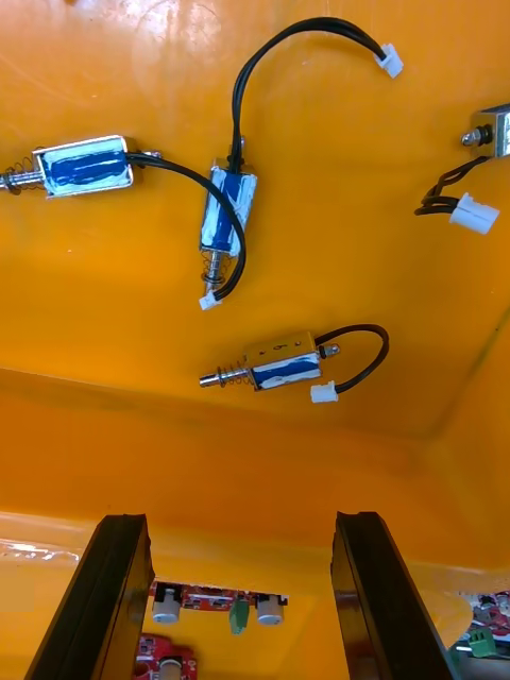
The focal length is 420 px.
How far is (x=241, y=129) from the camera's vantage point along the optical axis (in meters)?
0.141

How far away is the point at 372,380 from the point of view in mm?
195

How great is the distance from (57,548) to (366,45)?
0.193 m

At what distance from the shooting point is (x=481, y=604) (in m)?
0.272

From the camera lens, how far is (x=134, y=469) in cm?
16.1

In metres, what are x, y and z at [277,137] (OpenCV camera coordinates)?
(0.011, -0.066, 0.142)

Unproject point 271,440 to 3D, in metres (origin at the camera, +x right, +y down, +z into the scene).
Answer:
(0.012, 0.051, 0.192)

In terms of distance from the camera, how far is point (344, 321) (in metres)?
0.179

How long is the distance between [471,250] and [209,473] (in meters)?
0.137

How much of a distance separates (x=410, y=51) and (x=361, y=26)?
18mm

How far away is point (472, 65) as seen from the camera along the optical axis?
0.133 metres

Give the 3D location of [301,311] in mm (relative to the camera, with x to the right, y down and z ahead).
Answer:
(24, -7, 176)

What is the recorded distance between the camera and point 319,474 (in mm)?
181

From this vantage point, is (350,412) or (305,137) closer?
(305,137)

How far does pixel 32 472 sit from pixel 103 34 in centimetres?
14.8

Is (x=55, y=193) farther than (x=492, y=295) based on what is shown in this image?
No

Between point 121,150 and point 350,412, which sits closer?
point 121,150

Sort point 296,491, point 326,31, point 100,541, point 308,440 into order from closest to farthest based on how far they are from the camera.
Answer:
1. point 100,541
2. point 326,31
3. point 296,491
4. point 308,440

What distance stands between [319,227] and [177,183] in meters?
0.055

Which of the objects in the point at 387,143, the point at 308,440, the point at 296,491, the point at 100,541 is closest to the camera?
the point at 100,541

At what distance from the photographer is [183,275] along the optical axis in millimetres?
167

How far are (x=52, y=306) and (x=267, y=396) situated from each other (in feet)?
0.335

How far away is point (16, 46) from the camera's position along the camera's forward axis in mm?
127
